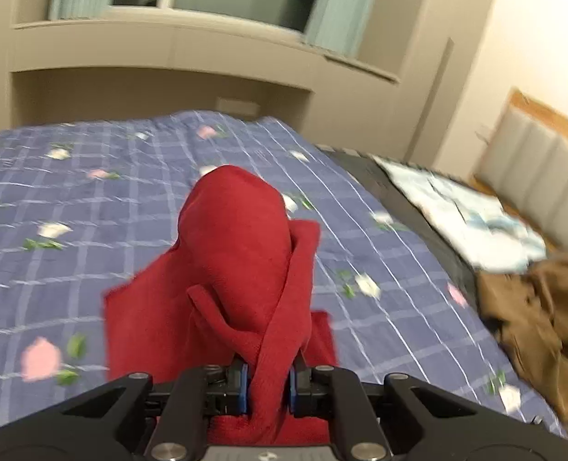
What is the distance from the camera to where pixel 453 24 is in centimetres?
154.8

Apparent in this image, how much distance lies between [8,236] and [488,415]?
56.0cm

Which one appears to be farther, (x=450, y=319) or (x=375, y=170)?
(x=375, y=170)

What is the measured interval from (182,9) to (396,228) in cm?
187.1

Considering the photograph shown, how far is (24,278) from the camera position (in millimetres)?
336

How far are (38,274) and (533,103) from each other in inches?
74.77

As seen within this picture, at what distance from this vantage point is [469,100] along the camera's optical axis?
181.8cm

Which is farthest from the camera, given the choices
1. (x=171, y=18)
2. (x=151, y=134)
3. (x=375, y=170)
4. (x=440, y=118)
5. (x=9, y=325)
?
(x=440, y=118)

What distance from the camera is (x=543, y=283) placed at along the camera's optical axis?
0.64 metres

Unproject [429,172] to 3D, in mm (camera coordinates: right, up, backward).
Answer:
(610, 256, -1328)

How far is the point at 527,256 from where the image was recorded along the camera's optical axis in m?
0.89

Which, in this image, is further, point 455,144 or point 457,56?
point 455,144

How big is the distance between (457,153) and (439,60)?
0.60 m

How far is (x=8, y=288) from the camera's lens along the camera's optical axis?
1.027ft

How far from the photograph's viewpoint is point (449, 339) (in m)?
0.43

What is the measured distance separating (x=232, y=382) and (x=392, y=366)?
0.33 metres

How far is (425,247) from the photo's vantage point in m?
0.62

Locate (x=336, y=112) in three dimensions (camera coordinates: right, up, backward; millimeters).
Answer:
(268, 605, -1656)

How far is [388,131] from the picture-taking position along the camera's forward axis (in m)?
1.84

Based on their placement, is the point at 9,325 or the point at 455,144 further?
the point at 455,144

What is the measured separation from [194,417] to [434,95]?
2.14 m

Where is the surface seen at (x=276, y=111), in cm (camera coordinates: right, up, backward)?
(-3.5, 68.2, -185.7)

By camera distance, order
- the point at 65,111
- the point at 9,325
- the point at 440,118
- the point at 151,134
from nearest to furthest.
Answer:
the point at 9,325, the point at 151,134, the point at 65,111, the point at 440,118
